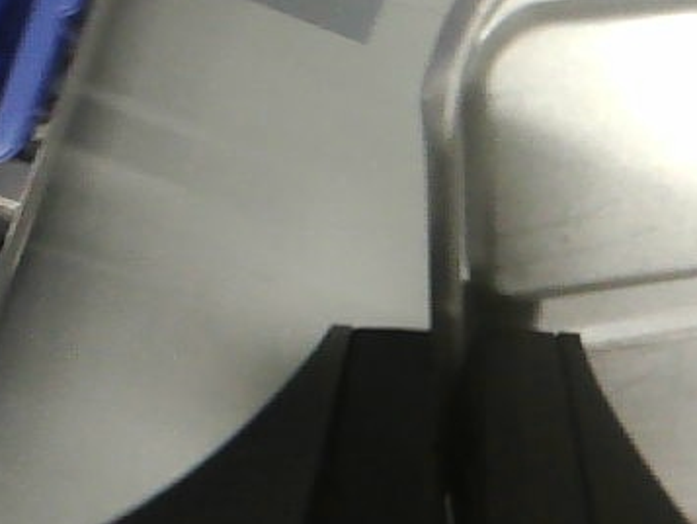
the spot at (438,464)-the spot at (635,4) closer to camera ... the spot at (438,464)
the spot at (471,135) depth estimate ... 13.0 cm
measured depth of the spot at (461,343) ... 10.9 cm
